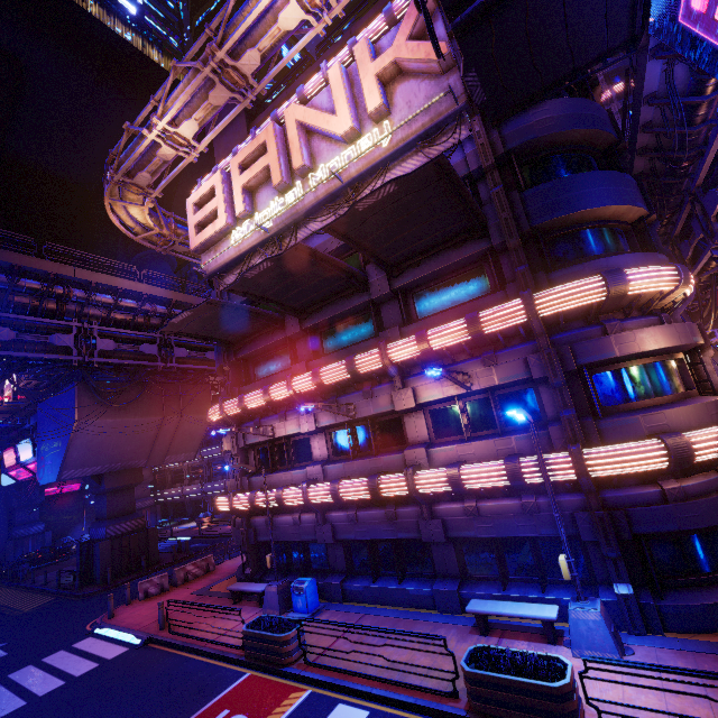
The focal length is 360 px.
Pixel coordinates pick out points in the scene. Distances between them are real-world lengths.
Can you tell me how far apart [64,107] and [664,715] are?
89.4m

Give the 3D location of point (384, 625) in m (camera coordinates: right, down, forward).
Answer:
(0.85, 8.99, 12.11)

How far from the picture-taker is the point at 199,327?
666 inches

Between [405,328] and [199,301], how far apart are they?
65.6ft

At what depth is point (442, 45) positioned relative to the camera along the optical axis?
12195 millimetres

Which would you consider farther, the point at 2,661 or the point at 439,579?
the point at 2,661

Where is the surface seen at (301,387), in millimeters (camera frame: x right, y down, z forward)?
(-2541, 1258, 15789)

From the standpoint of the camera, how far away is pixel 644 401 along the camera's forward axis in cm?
1045

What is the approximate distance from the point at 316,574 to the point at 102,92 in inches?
3095

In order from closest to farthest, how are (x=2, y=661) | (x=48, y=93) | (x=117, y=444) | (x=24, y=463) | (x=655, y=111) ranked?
(x=655, y=111) → (x=2, y=661) → (x=117, y=444) → (x=24, y=463) → (x=48, y=93)

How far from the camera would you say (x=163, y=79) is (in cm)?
6594

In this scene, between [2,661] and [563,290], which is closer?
[563,290]

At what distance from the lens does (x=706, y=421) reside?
9.87 m

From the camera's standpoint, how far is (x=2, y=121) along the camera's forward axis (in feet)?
173

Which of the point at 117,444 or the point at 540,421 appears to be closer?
the point at 540,421

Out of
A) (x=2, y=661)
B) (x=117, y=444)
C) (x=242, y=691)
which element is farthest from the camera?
(x=117, y=444)

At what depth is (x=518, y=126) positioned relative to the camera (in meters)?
12.3

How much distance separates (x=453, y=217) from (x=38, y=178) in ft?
298

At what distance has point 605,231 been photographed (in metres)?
12.0

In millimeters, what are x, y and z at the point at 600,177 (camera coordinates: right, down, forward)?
(7792, -5839, 11570)

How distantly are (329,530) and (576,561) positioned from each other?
8.95 metres

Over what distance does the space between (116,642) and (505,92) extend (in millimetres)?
25636

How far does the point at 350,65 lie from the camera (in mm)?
15367
